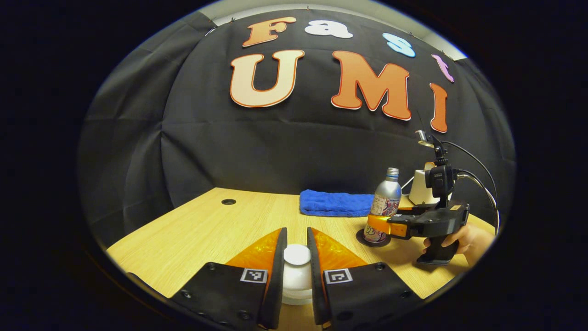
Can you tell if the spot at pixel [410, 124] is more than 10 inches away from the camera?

yes

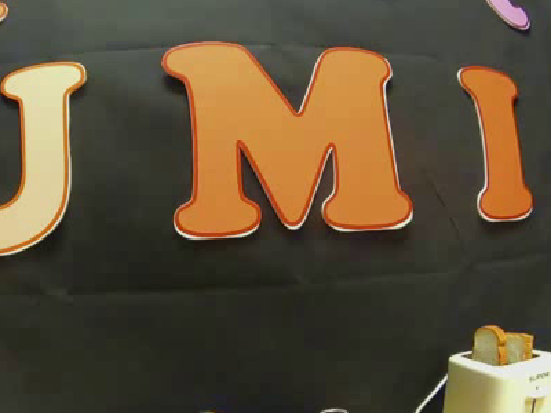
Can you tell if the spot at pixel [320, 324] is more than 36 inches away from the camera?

no

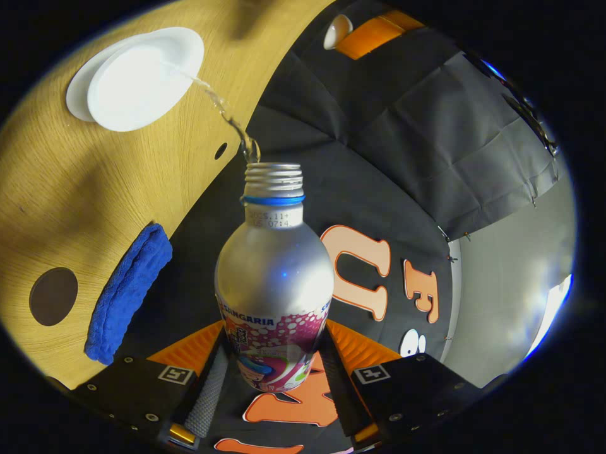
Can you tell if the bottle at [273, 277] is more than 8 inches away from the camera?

no

